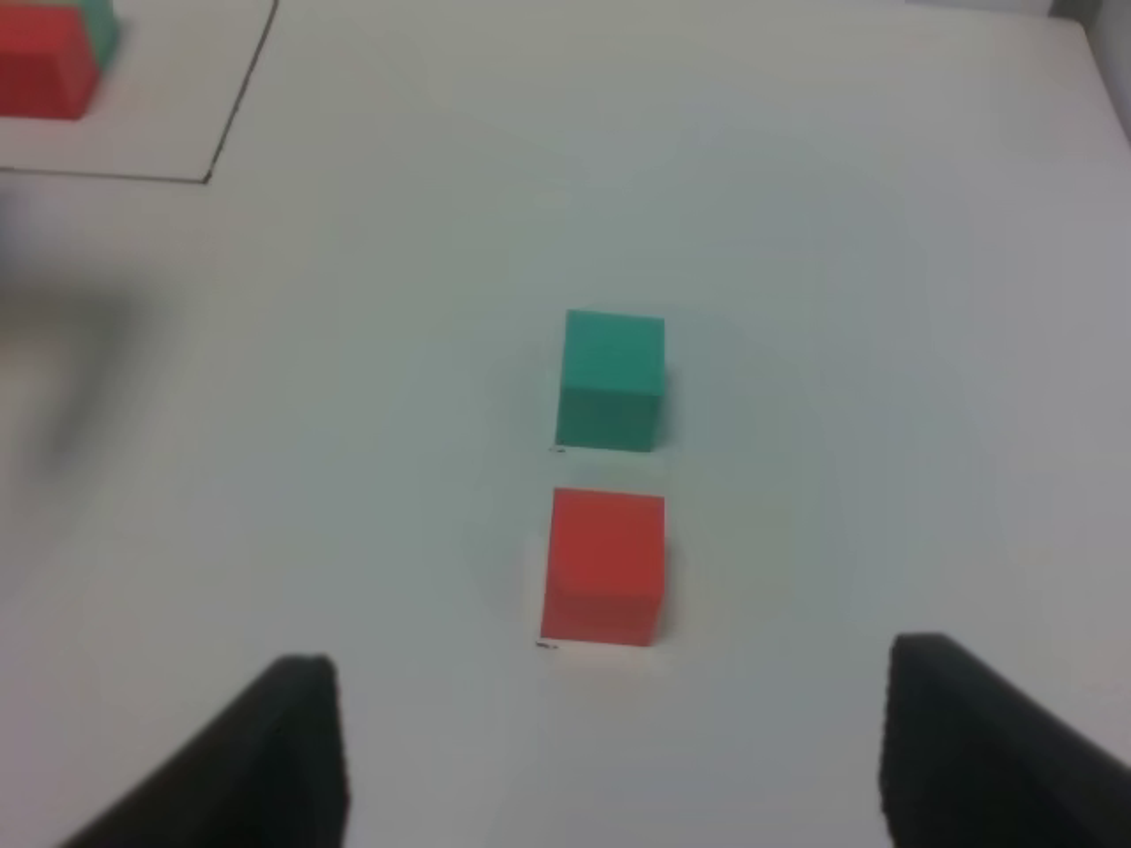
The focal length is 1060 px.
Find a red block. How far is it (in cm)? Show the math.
Position in the image: (607, 534)
Opposite edges: (600, 642), (612, 492)
Apparent size = √((612 − 600)² + (642 − 492)²) = 150 px
Physical size ≈ 5.4 cm
Distance from the camera = focal length × physical size / apparent size = 1060 × 5.4 / 150 = 38.2 cm
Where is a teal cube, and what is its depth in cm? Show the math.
Position in the image: (610, 398)
Opposite edges: (606, 447), (619, 315)
Apparent size = √((619 − 606)² + (447 − 315)²) = 133 px
Physical size ≈ 5.4 cm
Distance from the camera = focal length × physical size / apparent size = 1060 × 5.4 / 133 = 43.0 cm
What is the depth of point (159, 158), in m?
0.54
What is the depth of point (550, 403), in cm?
45.8
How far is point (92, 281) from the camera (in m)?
0.48
